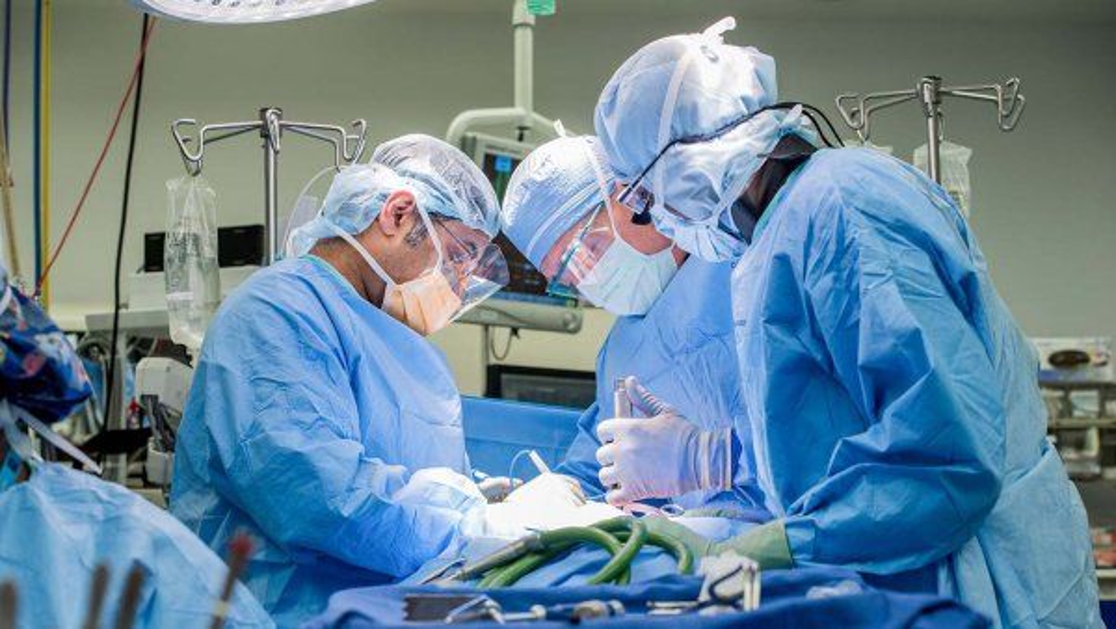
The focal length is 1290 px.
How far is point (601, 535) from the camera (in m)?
1.446
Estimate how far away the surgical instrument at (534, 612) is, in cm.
114.3
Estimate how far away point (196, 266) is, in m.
2.875
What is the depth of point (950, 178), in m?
3.051
